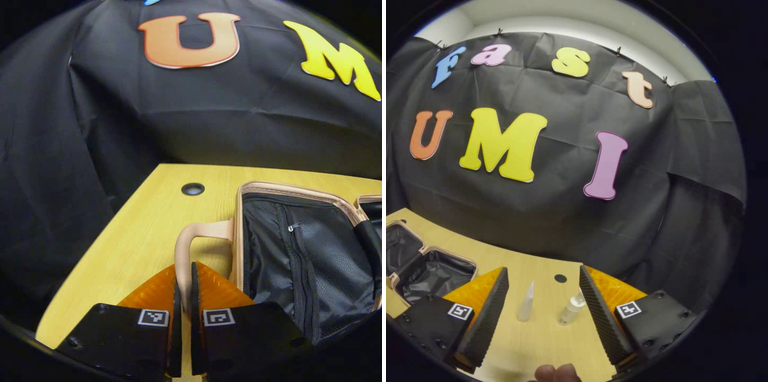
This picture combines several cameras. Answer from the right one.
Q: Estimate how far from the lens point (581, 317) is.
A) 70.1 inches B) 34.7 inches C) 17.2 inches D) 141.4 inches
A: C
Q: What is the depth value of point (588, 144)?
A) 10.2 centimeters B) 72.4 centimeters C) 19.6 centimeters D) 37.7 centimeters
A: B
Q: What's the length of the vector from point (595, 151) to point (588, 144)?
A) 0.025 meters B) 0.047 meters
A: B
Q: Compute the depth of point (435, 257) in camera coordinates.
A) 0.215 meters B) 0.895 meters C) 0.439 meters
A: C
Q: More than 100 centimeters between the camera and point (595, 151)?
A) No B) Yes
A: A
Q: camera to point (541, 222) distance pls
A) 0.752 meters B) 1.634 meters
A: A
